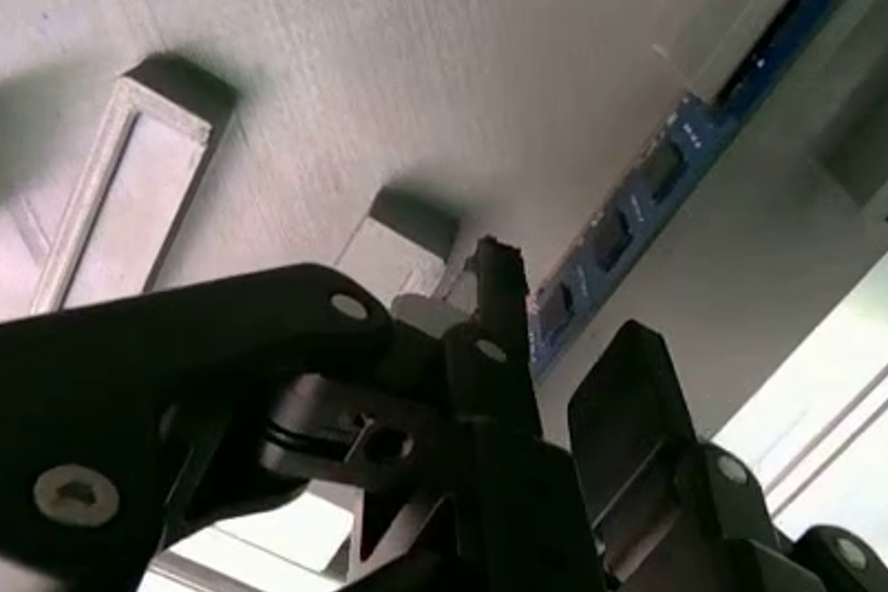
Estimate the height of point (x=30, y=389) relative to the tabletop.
9.5 centimetres
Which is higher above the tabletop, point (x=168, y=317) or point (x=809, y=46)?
point (x=168, y=317)
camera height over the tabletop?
15.9 centimetres
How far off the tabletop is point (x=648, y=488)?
6.2 centimetres
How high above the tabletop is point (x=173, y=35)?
0.0 centimetres
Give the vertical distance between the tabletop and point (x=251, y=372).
7.9 centimetres
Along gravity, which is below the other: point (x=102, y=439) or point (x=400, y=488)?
point (x=400, y=488)
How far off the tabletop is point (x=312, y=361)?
7.3 centimetres
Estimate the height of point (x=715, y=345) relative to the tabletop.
0.0 centimetres
